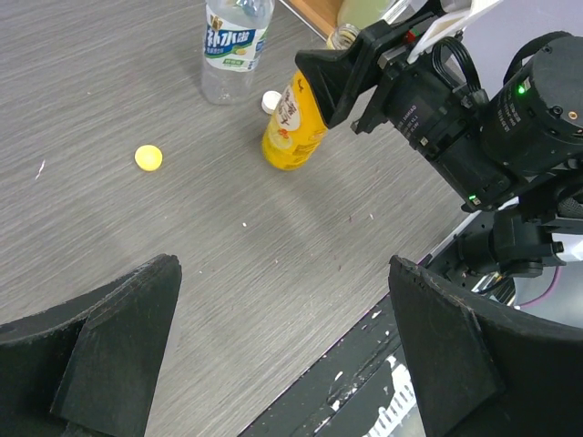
- Suppose the white cap at 270,96 and the yellow cap at 148,155 trade spots. Would the white cap at 270,96 then be the one farther left in the image?
(A) yes
(B) no
- A
- Which side of the white cap at 270,96 would I tap, left or right as seen in the image, to move it closer to the yellow cap at 148,155?
(A) left
(B) right
- B
